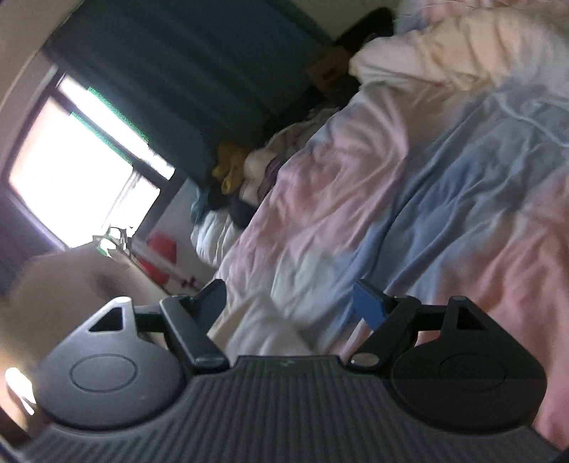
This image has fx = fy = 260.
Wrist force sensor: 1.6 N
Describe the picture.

A tilted view over a bed with rumpled pink and blue patterned bedding, with a dark curtain beside a bright window and two black gripper fingers in the foreground.

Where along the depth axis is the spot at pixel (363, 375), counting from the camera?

0.05 meters

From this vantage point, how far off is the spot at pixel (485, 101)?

0.30 meters

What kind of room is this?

A bedroom

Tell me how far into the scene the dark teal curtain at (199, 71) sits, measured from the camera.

1.42 meters

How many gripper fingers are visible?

There are two gripper fingers.

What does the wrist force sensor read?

1.6 N

